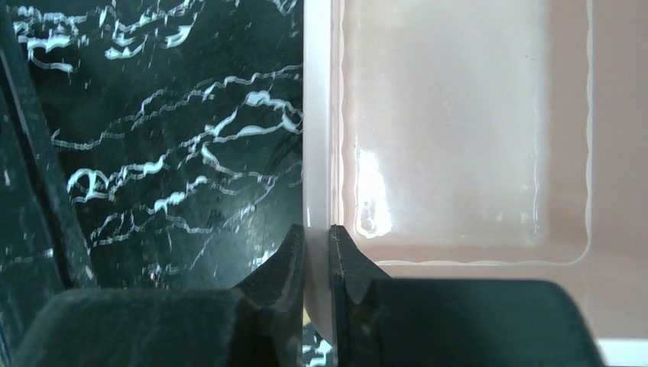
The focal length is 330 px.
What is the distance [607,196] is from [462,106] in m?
0.13

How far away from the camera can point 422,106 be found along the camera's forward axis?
10.76 inches

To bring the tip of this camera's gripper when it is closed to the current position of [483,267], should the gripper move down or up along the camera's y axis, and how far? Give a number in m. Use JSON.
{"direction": "down", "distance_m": 0.047}

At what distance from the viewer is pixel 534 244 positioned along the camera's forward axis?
0.896ft

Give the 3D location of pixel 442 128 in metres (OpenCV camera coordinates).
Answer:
(0.098, -0.049, 0.274)

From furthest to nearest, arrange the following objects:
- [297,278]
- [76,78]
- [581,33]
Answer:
[76,78] → [581,33] → [297,278]

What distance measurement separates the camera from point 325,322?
12.4cm

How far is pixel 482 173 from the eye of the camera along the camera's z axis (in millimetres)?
274

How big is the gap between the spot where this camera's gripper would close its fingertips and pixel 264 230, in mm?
145

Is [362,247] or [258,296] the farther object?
[362,247]

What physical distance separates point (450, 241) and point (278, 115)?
0.18 metres

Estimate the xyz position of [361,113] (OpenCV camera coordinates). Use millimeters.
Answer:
(30, -60, 274)

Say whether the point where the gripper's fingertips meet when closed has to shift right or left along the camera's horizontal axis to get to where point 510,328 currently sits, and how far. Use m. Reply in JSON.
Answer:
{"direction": "right", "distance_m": 0.019}

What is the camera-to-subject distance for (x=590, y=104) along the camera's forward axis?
259mm

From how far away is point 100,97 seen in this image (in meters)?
0.29

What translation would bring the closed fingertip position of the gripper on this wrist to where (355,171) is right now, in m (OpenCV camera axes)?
(0.028, -0.032, 0.125)

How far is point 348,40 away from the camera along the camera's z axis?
10.73 inches

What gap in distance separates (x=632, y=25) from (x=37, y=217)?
505 millimetres

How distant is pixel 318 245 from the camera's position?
5.10 inches

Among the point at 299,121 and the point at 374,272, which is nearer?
the point at 374,272

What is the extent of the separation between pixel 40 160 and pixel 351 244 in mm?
317

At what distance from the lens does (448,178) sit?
0.900 feet

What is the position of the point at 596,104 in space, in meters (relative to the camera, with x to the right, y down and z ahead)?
(0.213, -0.065, 0.256)

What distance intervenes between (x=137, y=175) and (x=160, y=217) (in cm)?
4.2

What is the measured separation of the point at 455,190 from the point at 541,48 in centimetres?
13.7

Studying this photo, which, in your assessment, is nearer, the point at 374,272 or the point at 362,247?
the point at 374,272

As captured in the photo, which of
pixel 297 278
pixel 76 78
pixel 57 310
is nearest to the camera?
pixel 57 310
